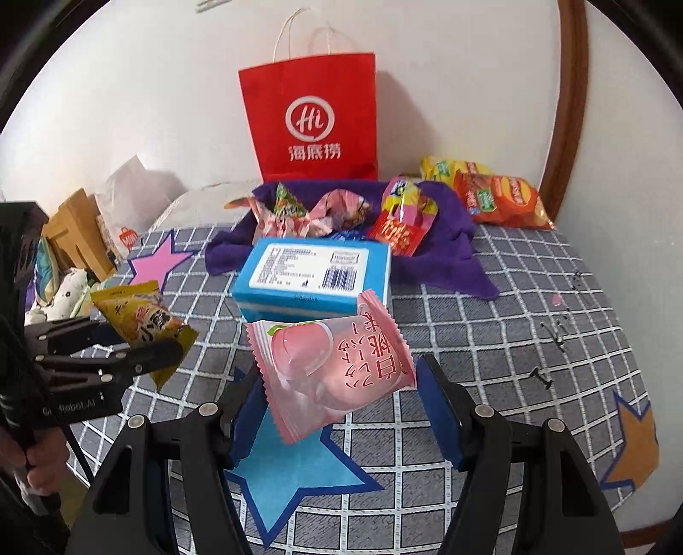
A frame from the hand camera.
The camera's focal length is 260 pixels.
Input: depth of the spot at x=241, y=107 relative to the spot at x=502, y=358, how much more
Answer in a sentence.
Output: The spot at x=241, y=107 sits 8.1 in further back.
Input: depth of the spot at x=370, y=172 relative to the spot at x=499, y=305, how much more
Answer in a sentence.
Output: The spot at x=370, y=172 sits 6.5 in further back.
Input: depth of the spot at x=567, y=293 relative to the spot at x=272, y=351, how much more
Answer in a sentence.
Output: The spot at x=567, y=293 sits 7.4 in further back.
Input: Say how far the spot at x=272, y=351 is from the spot at x=529, y=115. Answer in a sentence.
Output: My estimate is 27.8 in.
Input: How far is the spot at x=370, y=172 to the spot at x=502, y=358? Answer in a sentence.
Output: I get 15.0 in.
Input: Could you estimate how far the spot at x=529, y=115 is from the camera? Tell me briefly.
Output: Looks like 15.8 in.
Input: Estimate the distance that separates the spot at x=499, y=305 and the spot at x=241, y=107. Tell me briefly.
Output: Estimated: 24.4 in.
